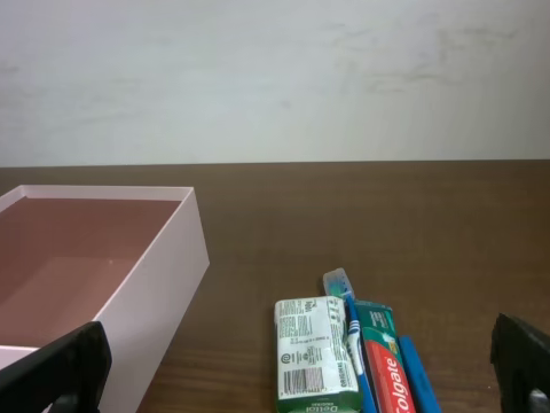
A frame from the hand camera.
Q1. In an image editor, if I drag the red toothpaste pack horizontally until it overlaps the gripper, which direction, right or left, do I drag?
A1. left

Q2. Is 'go left' good advice for getting the gripper to the red toothpaste pack, judging by the camera view?
A2. no

